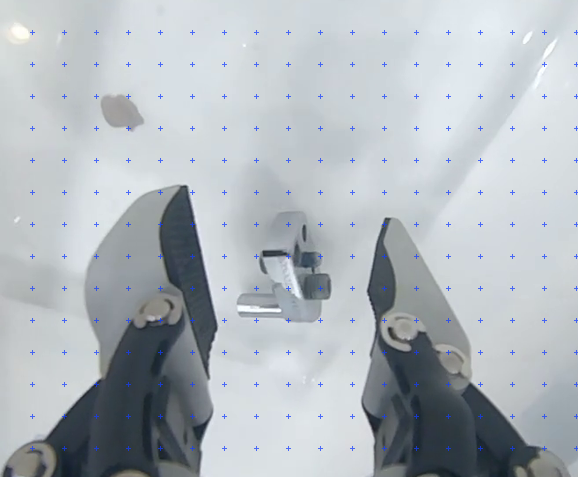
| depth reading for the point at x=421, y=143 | 0.148 m |
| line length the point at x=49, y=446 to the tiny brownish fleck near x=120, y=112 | 0.099 m |
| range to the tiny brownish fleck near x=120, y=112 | 0.131 m |
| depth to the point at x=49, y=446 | 0.070 m |
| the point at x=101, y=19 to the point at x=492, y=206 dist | 0.148 m |
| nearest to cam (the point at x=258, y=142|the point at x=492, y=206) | The point at x=258, y=142 |
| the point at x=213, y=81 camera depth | 0.129 m |
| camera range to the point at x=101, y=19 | 0.116 m |
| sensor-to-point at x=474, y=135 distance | 0.147 m |
